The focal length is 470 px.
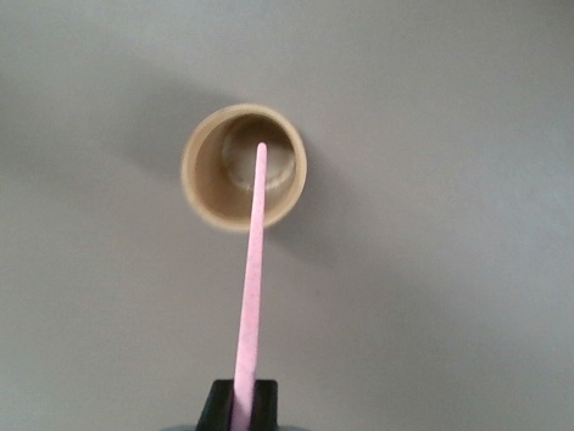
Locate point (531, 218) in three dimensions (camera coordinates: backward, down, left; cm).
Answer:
(-43.7, 0.3, -22.5)

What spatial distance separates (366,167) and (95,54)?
0.259 metres

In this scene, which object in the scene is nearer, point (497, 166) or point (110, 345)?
point (497, 166)

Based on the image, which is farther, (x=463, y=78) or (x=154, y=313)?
(x=154, y=313)

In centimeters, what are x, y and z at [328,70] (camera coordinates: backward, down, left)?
(-41.3, -12.5, -3.6)

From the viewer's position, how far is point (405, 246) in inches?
17.50

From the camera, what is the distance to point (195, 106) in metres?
0.421

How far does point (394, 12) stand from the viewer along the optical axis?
0.402m

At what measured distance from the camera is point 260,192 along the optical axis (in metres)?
0.295

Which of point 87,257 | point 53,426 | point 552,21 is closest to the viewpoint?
point 552,21

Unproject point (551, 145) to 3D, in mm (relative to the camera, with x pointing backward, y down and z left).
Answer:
(-423, -62, -234)

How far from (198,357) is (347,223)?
20.4cm

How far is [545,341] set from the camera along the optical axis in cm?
46.2

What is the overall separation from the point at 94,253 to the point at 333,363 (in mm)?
261

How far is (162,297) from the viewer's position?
18.15 inches

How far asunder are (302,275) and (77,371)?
25.9 centimetres

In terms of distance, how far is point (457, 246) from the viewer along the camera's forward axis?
0.444m

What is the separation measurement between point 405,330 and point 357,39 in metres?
0.275

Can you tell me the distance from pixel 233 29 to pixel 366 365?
34.1 cm

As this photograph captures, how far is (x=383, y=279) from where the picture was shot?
45.2 cm

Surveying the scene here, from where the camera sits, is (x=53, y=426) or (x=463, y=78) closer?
(x=463, y=78)

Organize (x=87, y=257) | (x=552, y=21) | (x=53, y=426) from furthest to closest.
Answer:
1. (x=53, y=426)
2. (x=87, y=257)
3. (x=552, y=21)

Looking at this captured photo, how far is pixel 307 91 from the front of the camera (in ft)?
1.368
